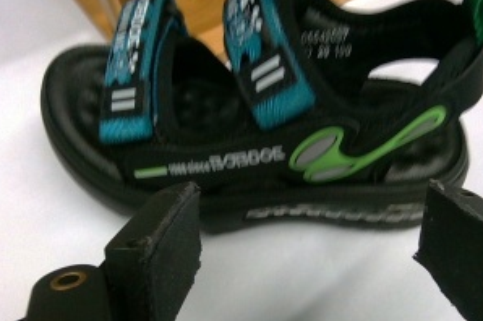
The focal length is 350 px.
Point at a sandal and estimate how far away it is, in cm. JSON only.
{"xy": [302, 138], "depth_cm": 11.6}
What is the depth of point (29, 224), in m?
0.160
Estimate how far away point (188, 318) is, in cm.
14.5
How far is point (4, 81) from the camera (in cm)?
19.8
